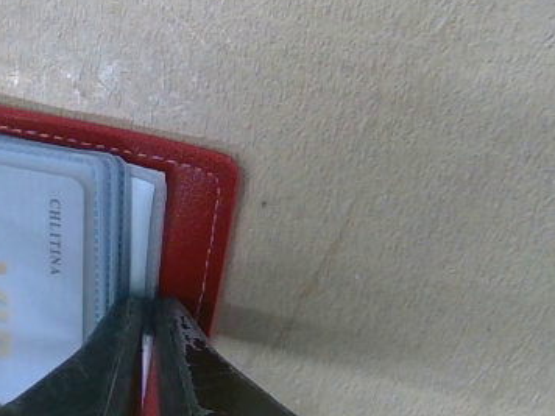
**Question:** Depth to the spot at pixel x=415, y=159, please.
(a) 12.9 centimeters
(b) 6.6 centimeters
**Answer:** (a) 12.9 centimeters

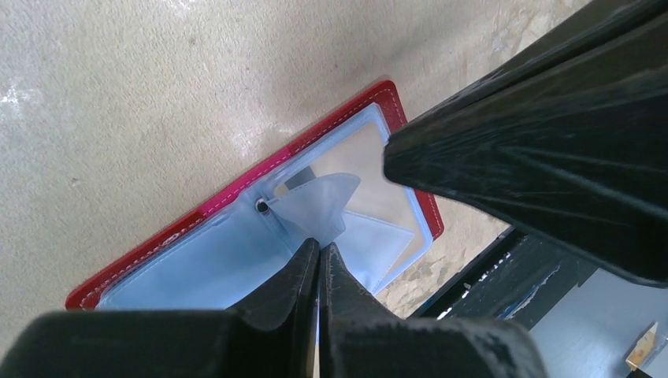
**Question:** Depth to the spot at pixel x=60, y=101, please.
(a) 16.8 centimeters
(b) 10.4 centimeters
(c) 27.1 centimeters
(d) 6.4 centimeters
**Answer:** (b) 10.4 centimeters

